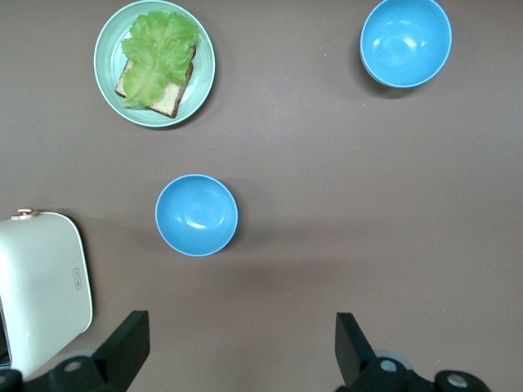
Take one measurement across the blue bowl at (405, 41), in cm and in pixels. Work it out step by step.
True size: about 13.0 cm
Edges: (360, 43), (450, 43)
Size in the image = 450 - 360 = 90 px
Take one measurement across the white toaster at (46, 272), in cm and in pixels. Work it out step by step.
True size: about 23.9 cm
Edges: (46, 212), (46, 362)
Size in the image = 362 - 212 = 150 px
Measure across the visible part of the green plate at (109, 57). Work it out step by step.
True size: about 20.0 cm
Edges: (94, 63), (215, 63)
Size in the image = 215 - 94 = 121 px
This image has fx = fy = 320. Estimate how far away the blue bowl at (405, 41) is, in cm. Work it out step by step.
Depth = focal length * true size / size in the image = 320 * 13.0 / 90 = 46.2 cm
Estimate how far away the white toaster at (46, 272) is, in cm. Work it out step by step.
Depth = focal length * true size / size in the image = 320 * 23.9 / 150 = 51.0 cm
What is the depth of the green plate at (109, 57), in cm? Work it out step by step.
Depth = focal length * true size / size in the image = 320 * 20.0 / 121 = 52.9 cm
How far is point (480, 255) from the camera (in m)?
0.551
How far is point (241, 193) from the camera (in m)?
0.556
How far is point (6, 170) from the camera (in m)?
0.569
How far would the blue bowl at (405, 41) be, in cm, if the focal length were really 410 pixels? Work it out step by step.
Depth = focal length * true size / size in the image = 410 * 13.0 / 90 = 59.2 cm
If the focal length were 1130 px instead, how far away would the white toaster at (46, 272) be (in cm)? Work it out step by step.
Depth = focal length * true size / size in the image = 1130 * 23.9 / 150 = 180.0 cm
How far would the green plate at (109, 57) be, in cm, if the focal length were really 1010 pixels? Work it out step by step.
Depth = focal length * true size / size in the image = 1010 * 20.0 / 121 = 166.9 cm
